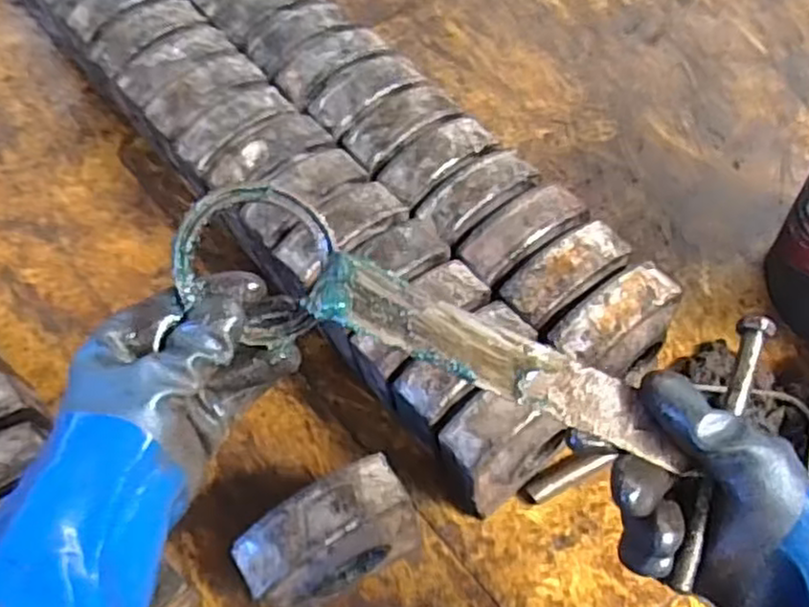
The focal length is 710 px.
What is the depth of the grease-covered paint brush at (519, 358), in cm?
38.5
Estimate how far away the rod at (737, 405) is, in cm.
38.4
